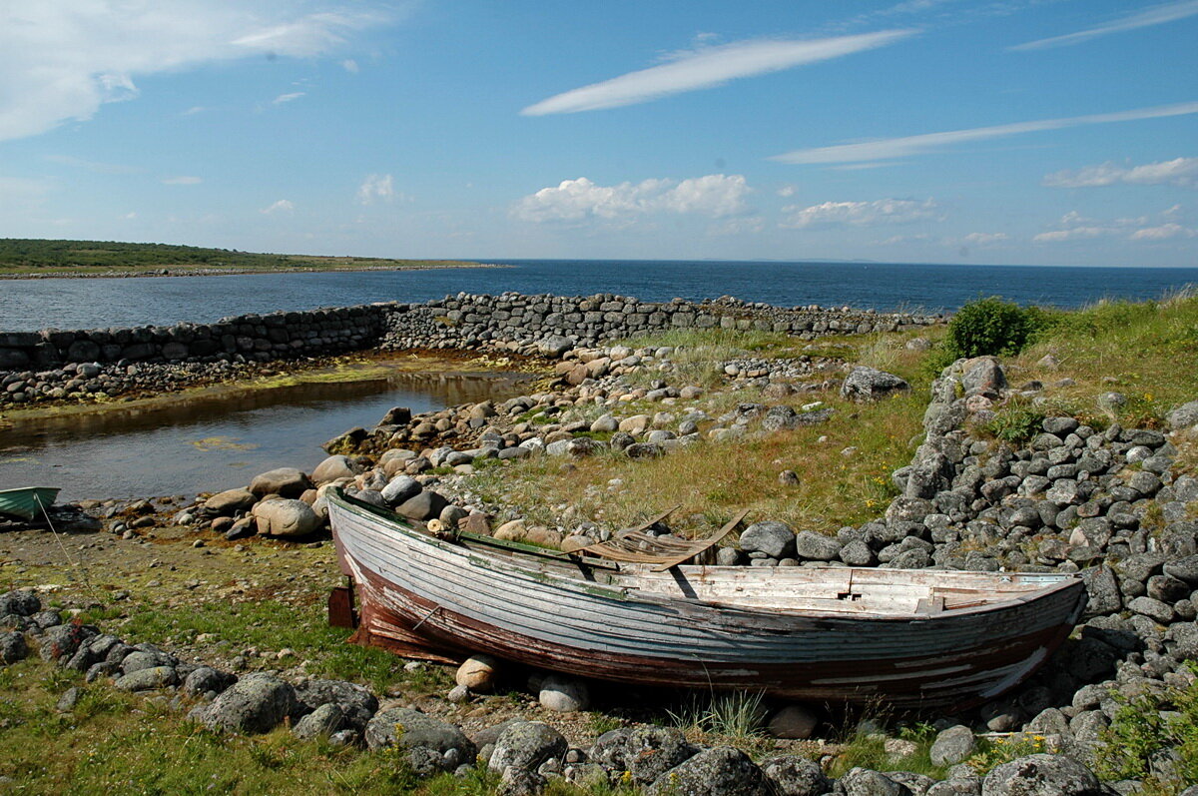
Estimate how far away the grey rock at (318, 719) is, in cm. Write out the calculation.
Edges: (297, 738), (343, 710)
Actual span ~ 37.8 cm
Span in the image = sqrt((343 - 297)**2 + (738 - 710)**2) = 54 px
Focal length ~ 740 px
Depth = focal length * actual span / span in the image = 740 * 37.8 / 54 = 518.0 cm
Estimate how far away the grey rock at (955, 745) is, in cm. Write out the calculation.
Edges: (930, 747), (975, 747)
Actual span ~ 30.6 cm
Span in the image = 975 - 930 = 45 px
Depth = focal length * actual span / span in the image = 740 * 30.6 / 45 = 503.2 cm
